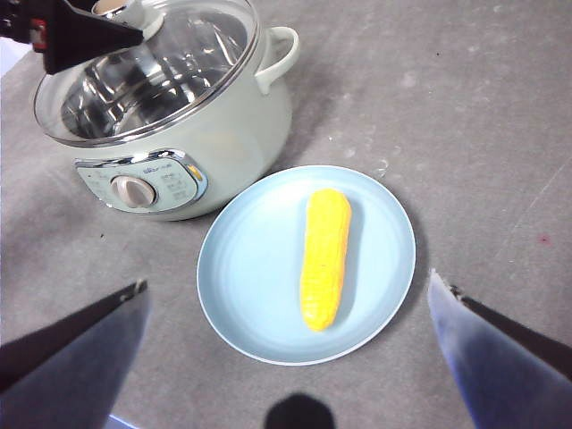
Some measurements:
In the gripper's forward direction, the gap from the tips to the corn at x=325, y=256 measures 186 millimetres.
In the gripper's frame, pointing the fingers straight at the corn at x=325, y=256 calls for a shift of 28 millimetres right and 84 millimetres down.
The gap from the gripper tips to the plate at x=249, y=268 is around 260 millimetres.
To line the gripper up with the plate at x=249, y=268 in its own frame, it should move 41 millimetres left and 118 millimetres down.
